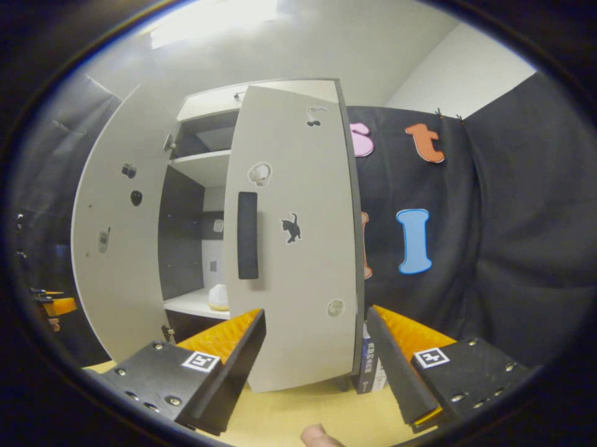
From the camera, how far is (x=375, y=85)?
1568 millimetres

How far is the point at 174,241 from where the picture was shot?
20.69 inches

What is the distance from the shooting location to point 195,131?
0.56 meters

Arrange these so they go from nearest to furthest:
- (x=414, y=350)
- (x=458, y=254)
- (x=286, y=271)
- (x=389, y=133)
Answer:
(x=414, y=350), (x=286, y=271), (x=458, y=254), (x=389, y=133)

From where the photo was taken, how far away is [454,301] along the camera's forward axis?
27.34 inches

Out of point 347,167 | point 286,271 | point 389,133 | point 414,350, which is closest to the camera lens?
point 414,350

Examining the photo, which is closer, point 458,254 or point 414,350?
point 414,350

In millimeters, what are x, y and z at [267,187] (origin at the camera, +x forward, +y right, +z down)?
(338, -54, -70)

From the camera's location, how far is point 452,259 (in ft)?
2.32

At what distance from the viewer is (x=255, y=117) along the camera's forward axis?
353 mm

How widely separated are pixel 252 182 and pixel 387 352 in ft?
1.06

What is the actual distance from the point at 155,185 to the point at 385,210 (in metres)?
0.84

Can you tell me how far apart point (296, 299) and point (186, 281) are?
1.482ft

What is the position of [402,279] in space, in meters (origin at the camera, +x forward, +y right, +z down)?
(0.752, 0.452, 0.276)

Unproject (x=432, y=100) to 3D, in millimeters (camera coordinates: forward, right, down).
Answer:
(1025, 1050, -1158)

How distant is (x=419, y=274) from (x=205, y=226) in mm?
930

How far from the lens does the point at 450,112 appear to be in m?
0.86

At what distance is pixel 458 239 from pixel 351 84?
2.06 metres

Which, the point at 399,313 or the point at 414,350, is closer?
the point at 414,350

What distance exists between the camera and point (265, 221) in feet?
1.07

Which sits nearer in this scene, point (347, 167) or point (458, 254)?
point (347, 167)

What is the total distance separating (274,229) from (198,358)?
27.3 centimetres

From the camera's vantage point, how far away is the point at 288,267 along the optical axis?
1.067 ft
